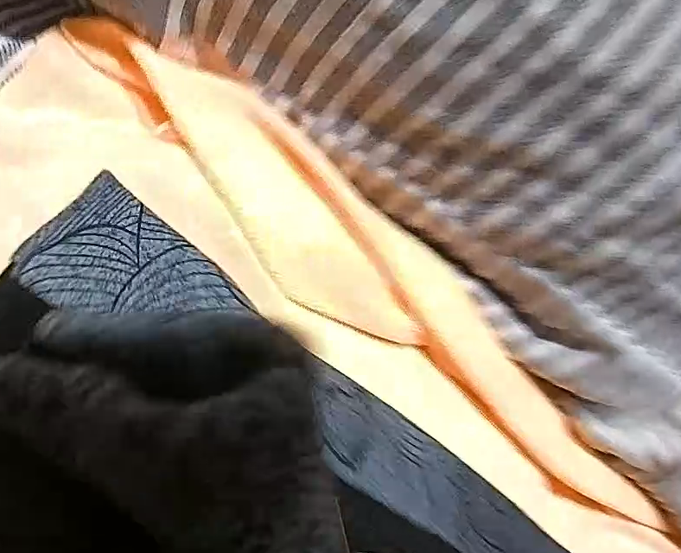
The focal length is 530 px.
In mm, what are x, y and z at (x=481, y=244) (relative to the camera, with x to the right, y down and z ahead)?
(64, -16, 238)

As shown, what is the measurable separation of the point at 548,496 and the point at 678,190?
192 mm

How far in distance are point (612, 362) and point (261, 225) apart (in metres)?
0.185

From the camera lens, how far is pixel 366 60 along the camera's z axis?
19.3 cm

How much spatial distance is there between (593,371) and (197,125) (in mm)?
222

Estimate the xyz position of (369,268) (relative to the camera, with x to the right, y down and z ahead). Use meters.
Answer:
(0.013, -0.004, 0.233)

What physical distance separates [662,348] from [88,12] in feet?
1.034

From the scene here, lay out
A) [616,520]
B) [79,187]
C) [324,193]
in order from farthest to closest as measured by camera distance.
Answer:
[616,520] > [324,193] > [79,187]

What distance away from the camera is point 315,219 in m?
0.221

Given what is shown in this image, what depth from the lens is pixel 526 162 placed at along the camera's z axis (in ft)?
0.666

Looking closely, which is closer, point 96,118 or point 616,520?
point 96,118

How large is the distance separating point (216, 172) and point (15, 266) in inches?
3.47

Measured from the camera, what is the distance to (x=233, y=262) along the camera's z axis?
197mm

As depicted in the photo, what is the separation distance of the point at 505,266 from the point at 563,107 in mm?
83

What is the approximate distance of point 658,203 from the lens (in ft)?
0.640

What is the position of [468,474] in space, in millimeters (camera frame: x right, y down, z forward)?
(64, 93, 240)

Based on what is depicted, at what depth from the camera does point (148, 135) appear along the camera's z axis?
0.197m

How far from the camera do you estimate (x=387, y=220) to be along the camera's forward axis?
238mm

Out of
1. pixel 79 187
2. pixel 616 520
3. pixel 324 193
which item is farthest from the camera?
pixel 616 520

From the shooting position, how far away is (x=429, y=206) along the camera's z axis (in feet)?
0.770

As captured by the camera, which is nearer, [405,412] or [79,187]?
[79,187]

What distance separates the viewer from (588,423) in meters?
0.291

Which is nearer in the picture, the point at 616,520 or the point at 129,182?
the point at 129,182
